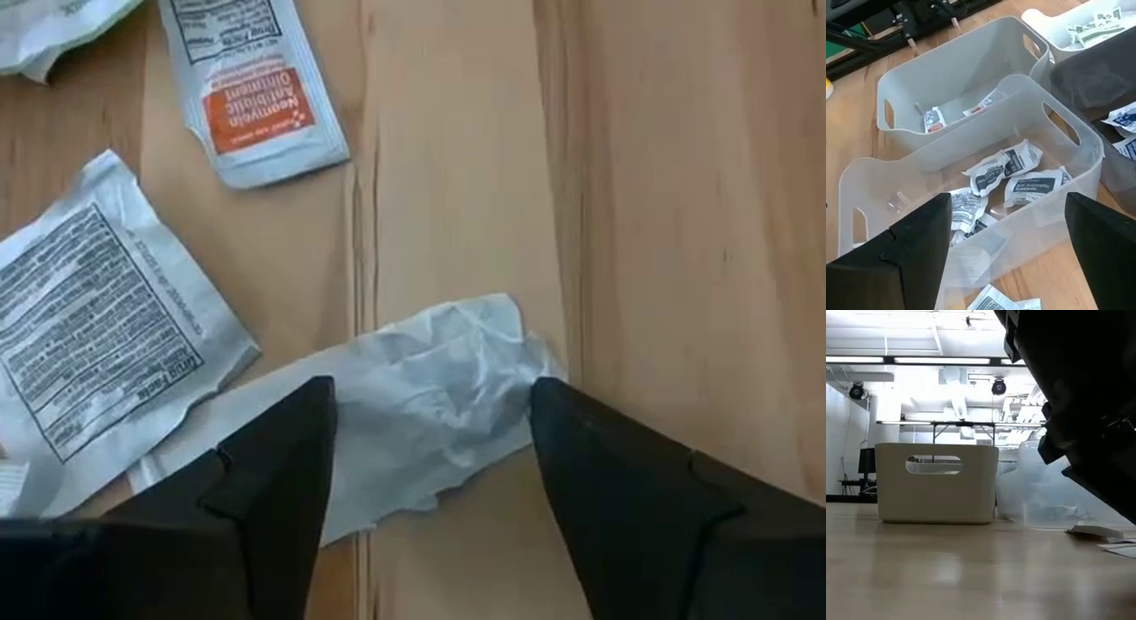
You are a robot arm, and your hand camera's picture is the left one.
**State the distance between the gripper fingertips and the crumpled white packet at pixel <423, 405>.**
Something like 0.008 meters.

